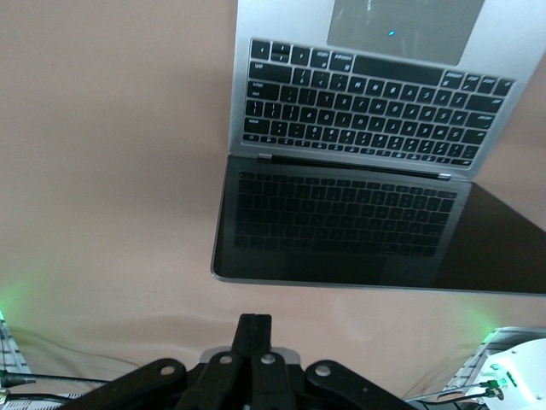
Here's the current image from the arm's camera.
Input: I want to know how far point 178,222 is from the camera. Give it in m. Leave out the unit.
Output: 0.415
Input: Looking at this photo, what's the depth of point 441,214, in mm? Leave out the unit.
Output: 320
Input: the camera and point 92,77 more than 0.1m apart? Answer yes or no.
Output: Yes
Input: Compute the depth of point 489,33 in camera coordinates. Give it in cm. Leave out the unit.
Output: 31.3
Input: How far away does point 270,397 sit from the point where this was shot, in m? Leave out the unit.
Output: 0.090
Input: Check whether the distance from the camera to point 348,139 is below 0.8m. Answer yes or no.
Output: Yes
